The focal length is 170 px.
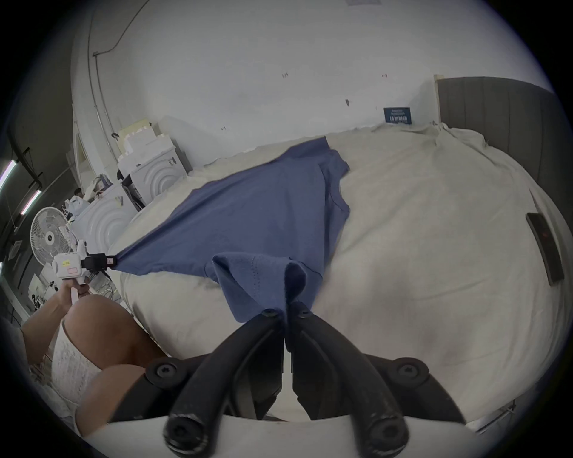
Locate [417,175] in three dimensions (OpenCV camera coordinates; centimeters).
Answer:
(27.9, -11.4, 28.0)

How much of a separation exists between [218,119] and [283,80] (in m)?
0.632

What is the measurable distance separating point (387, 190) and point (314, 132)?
934mm

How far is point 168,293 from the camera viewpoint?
0.258m

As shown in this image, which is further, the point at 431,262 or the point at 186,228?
the point at 186,228

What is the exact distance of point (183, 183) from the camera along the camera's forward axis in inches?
39.54

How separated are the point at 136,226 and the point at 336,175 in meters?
1.051

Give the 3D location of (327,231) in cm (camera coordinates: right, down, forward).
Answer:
(6.0, 0.3, 24.7)

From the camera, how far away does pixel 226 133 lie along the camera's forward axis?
120.5 cm

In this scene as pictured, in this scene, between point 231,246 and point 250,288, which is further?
point 231,246

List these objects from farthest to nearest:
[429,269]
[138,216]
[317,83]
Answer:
[138,216] → [317,83] → [429,269]

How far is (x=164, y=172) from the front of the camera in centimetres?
124.9

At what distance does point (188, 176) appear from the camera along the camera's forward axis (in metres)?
1.165

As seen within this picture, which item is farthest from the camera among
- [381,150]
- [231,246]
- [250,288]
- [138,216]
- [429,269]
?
[138,216]

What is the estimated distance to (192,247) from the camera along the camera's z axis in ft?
1.114

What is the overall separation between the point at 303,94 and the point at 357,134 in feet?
1.778

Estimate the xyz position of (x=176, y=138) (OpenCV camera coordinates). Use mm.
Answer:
(-1149, -951, 1374)

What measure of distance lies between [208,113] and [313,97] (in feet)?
2.874

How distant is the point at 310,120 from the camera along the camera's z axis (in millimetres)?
964

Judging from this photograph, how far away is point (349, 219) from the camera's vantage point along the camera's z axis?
258mm

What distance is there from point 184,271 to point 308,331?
30.1 cm

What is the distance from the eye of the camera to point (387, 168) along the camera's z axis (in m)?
0.337

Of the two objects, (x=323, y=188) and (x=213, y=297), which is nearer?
(x=213, y=297)
